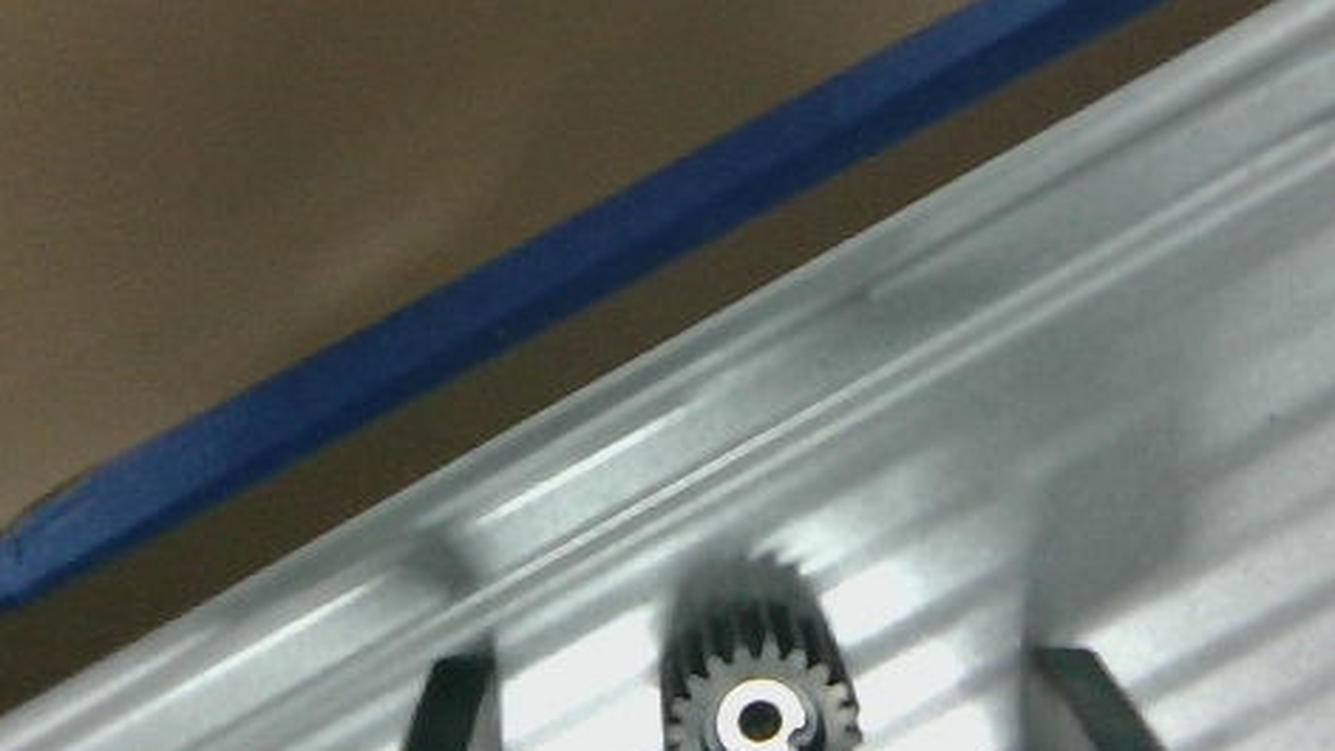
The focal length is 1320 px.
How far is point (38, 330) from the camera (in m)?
0.152
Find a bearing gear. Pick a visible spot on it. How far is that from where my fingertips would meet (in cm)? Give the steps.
Where the fingertips would meet: at (760, 718), depth ≈ 16.0 cm
Bearing gear: at (761, 709), depth ≈ 14.6 cm
Forward = object depth - fingertip depth = 14.6 - 16.0 = -1.4 cm
Right of the fingertips ≈ -0.1 cm
Down from the fingertips ≈ -0.6 cm
Total distance = √(forward² + right² + down²) = √((-1.4)² + (-0.1)² + (-0.6)²) = 1.5 cm
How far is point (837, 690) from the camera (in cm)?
14.4
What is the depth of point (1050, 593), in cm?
15.3
